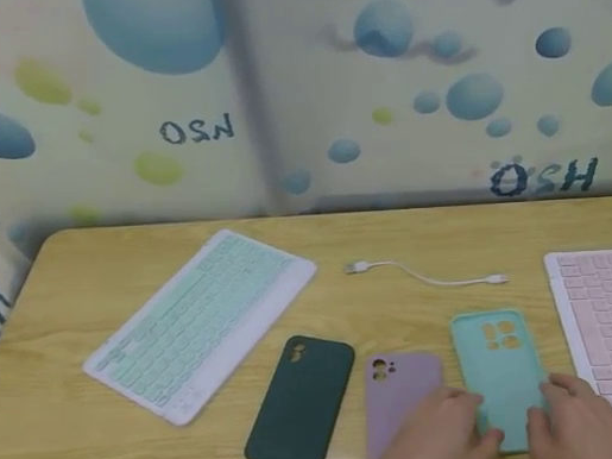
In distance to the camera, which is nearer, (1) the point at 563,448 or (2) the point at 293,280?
(1) the point at 563,448

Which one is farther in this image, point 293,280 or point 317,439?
point 293,280

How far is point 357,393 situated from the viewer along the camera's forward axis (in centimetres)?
53.6

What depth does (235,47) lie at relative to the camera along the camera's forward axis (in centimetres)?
56.1

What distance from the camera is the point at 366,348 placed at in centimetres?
56.9

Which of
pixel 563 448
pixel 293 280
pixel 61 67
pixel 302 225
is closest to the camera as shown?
pixel 563 448

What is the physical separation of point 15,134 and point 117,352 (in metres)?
0.28

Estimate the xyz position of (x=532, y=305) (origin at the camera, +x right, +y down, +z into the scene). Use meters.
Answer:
(0.241, 0.090, 0.580)

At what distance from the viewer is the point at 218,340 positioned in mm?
602

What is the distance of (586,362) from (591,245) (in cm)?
17.3

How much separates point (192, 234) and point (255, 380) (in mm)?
249

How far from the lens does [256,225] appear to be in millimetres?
730

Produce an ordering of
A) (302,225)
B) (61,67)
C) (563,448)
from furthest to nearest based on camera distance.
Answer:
(302,225), (61,67), (563,448)

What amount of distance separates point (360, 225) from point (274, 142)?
0.16 m

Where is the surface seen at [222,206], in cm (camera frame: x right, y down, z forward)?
(-10.4, -3.2, 72.4)

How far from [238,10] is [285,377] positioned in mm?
387

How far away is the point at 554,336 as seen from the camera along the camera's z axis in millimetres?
549

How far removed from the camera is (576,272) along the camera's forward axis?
0.60 m

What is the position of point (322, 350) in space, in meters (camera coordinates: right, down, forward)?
(0.017, 0.139, 0.576)

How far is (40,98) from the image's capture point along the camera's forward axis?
1.980ft

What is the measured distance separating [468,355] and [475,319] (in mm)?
44

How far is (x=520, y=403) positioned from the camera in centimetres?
50.7

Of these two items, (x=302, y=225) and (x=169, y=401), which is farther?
(x=302, y=225)
